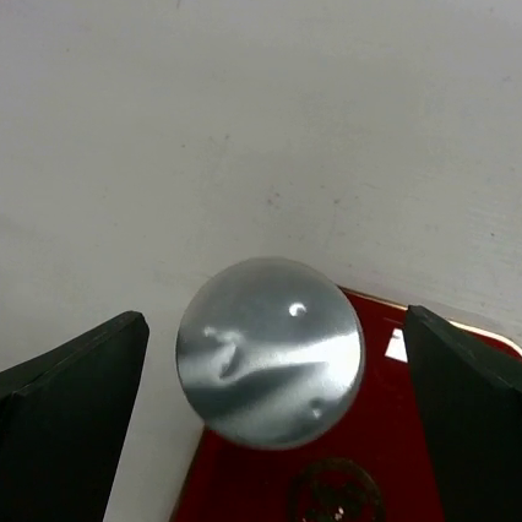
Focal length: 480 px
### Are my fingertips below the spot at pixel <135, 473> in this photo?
no

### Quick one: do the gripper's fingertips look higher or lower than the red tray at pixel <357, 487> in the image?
higher

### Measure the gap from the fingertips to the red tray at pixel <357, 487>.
16.6 cm

